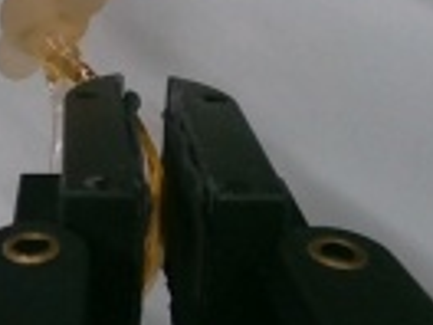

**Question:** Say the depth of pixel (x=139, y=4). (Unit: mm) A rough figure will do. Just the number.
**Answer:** 161

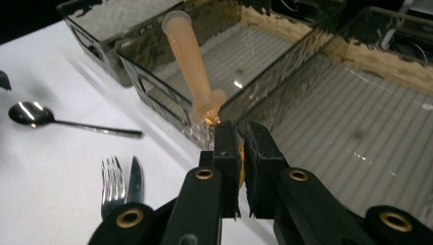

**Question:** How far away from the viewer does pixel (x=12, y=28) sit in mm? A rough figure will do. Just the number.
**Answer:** 480

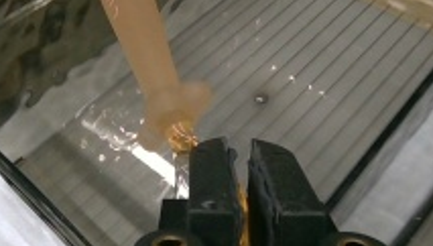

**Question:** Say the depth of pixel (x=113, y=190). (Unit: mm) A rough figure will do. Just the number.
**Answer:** 223

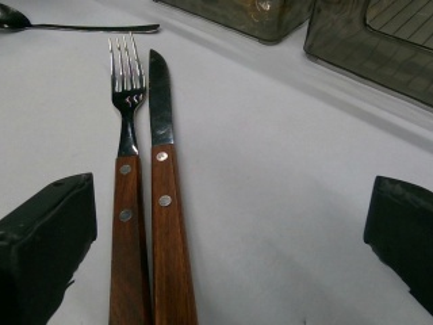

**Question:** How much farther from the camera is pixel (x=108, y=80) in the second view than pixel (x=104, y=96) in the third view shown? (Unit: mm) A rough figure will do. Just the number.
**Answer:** 81

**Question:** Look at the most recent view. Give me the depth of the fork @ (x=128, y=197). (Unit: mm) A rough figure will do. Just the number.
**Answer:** 138

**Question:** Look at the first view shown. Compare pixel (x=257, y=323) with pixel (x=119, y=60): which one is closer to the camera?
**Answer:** pixel (x=257, y=323)

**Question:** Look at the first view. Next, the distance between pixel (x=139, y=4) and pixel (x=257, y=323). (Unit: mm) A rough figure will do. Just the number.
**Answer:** 100

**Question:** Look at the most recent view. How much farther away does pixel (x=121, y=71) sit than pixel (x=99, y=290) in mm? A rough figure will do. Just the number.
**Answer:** 94

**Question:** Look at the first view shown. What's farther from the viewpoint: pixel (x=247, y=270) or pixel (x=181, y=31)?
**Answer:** pixel (x=181, y=31)

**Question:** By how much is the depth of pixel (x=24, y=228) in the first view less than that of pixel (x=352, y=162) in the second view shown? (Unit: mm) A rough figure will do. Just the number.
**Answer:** 155

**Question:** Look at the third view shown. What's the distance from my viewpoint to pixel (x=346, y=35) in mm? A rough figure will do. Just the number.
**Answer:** 284

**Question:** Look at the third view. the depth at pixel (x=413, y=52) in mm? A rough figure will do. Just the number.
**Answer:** 273

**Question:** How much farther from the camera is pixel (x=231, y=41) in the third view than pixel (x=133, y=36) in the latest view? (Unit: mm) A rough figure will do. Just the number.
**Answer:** 39

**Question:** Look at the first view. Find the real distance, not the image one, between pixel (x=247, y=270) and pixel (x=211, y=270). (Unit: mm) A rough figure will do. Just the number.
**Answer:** 4

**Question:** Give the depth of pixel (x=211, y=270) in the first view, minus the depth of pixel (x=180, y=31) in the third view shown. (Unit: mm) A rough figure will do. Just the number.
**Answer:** -213

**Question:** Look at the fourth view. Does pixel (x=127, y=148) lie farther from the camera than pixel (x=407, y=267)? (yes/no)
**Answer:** Yes.

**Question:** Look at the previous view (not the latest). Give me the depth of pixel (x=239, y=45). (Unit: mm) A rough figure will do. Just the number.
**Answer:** 281

